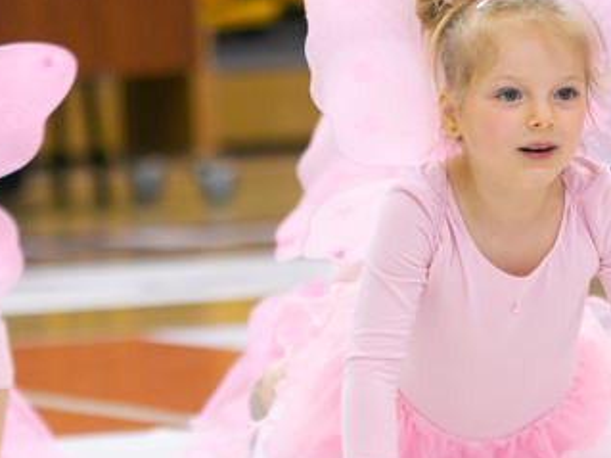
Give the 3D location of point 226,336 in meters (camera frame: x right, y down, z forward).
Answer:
(-0.17, 0.23, 10.77)

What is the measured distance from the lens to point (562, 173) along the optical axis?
6519 mm

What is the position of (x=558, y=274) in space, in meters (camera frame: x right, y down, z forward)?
(0.32, 0.06, 6.41)

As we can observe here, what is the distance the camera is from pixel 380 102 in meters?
6.67

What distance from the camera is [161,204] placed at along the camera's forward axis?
57.5ft

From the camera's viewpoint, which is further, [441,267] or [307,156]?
[307,156]

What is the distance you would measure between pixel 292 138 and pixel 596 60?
41.8 feet

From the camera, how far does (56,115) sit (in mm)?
17683

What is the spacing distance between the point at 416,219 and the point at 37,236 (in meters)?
9.24

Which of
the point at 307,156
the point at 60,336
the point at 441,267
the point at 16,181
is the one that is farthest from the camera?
the point at 16,181

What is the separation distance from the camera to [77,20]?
15.8 metres

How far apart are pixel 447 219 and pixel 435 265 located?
2.4 inches

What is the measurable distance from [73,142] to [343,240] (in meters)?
12.1

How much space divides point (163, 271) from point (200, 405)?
15.0ft

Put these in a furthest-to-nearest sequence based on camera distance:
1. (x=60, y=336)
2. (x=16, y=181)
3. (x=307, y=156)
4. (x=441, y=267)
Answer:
(x=16, y=181)
(x=60, y=336)
(x=307, y=156)
(x=441, y=267)

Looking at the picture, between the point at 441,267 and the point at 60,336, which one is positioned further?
the point at 60,336

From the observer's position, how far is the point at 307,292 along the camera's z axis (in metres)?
7.58

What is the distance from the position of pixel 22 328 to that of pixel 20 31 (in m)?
4.24

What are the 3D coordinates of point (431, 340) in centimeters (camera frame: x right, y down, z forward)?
(16, 14, 644)

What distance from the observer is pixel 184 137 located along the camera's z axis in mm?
16603

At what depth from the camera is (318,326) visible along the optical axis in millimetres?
7071

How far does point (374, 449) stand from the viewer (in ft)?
20.3
